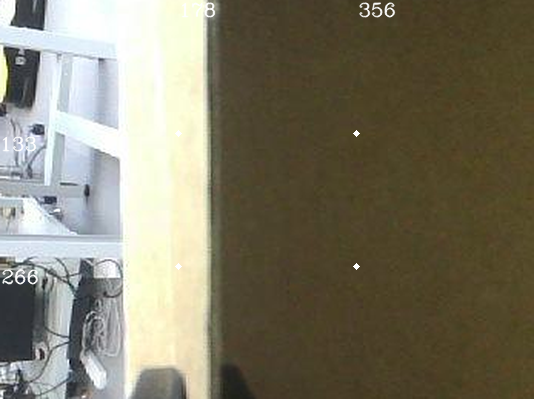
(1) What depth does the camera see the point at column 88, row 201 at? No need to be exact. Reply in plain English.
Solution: The point at column 88, row 201 is at a depth of 11 feet.
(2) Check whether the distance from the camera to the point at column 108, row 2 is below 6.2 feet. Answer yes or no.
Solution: No.
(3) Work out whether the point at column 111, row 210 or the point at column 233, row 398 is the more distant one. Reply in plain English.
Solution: Of the point at column 111, row 210 and the point at column 233, row 398, the one sitting further away is the point at column 111, row 210.
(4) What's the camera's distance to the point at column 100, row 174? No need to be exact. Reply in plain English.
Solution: Seen from the camera, the point at column 100, row 174 lies at a depth of 10 feet.
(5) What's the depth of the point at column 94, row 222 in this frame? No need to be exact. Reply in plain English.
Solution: From the lens, the point at column 94, row 222 is about 11 feet away.
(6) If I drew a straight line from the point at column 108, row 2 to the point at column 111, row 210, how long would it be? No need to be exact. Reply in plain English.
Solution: The actual distance between the point at column 108, row 2 and the point at column 111, row 210 is close to 3 feet.
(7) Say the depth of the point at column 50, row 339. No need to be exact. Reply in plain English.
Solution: The point at column 50, row 339 appears at a camera distance of 10 feet.
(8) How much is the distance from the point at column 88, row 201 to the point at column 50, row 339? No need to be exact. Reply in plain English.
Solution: The straight-line distance between the point at column 88, row 201 and the point at column 50, row 339 is 2 feet.
